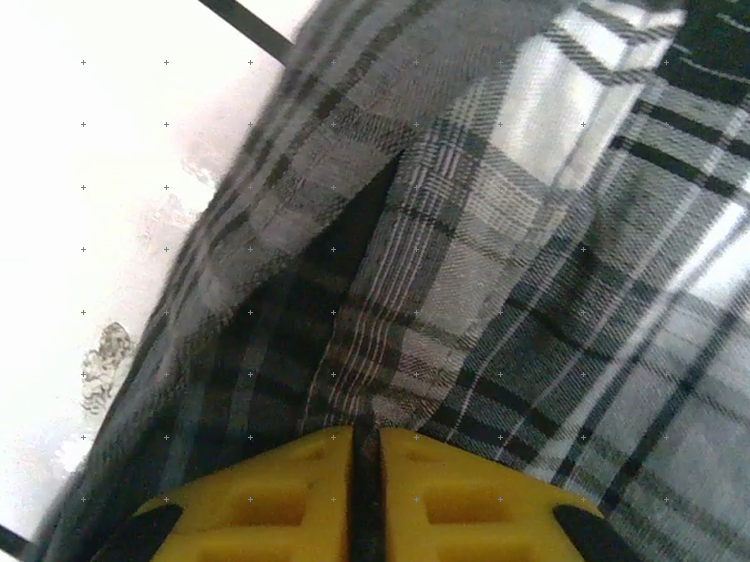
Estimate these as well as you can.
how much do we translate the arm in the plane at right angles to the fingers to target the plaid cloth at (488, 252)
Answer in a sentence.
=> To center the plaid cloth at (488, 252) on the tool axis, the gripper moves 1.8 cm right and 4.2 cm up.
